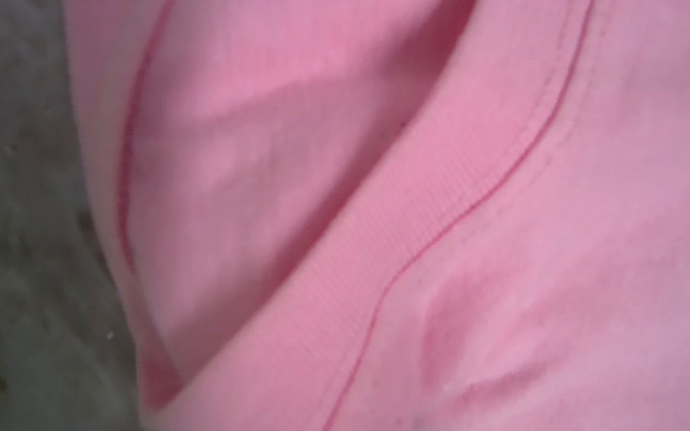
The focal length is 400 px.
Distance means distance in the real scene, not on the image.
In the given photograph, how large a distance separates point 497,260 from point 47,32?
95mm

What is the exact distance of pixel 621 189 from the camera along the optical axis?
75 millimetres

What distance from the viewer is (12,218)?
8.5 centimetres

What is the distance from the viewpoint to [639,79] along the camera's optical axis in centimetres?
7.2

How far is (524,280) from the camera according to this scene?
2.98 inches

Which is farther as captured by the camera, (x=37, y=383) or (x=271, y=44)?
(x=37, y=383)

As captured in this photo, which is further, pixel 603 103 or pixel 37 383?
pixel 37 383

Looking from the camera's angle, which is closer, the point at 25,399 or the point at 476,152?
the point at 476,152

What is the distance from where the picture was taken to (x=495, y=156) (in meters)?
0.071

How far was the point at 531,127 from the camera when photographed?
71 mm

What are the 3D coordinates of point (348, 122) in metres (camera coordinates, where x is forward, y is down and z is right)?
(0.070, -0.015, 0.001)

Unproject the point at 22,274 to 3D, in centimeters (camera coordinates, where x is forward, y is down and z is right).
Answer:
(8.8, 1.2, -6.9)

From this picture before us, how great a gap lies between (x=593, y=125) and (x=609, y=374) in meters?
0.048

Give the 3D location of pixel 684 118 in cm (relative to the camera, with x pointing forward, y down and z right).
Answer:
(7.3, -1.7, 6.4)

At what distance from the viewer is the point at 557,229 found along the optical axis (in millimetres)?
75

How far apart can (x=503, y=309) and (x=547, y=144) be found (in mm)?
30

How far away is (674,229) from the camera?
77 millimetres

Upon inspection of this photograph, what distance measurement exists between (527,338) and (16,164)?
108mm

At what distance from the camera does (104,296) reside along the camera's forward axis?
0.293 ft

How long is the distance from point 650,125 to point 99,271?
114 mm

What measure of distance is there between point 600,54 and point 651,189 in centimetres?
2.6
